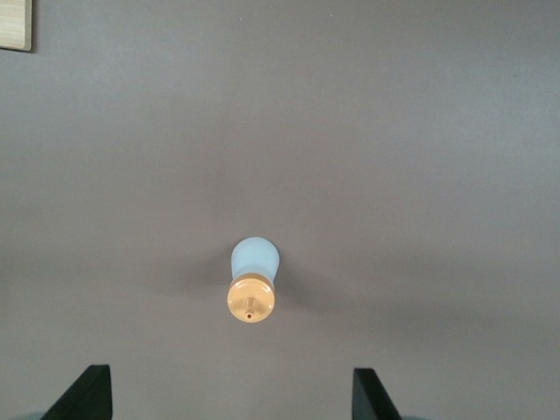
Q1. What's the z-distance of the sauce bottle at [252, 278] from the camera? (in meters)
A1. 0.460

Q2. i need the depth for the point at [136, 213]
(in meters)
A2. 0.596

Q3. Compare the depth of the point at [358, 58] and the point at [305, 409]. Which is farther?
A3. point at [305, 409]

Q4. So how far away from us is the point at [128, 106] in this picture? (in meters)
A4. 0.569

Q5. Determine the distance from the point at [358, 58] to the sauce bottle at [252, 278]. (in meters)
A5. 0.330

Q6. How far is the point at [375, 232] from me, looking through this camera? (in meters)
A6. 0.611

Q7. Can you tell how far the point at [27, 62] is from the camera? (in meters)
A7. 0.555

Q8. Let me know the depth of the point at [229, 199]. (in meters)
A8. 0.596

